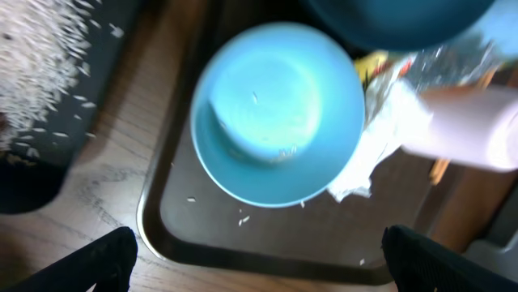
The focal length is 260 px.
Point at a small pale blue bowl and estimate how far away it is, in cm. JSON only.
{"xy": [278, 109], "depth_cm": 21.5}
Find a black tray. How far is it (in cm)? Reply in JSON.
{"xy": [31, 177], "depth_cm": 17.8}
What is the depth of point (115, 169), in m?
0.20
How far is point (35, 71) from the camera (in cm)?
16.3
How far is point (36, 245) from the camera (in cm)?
19.6
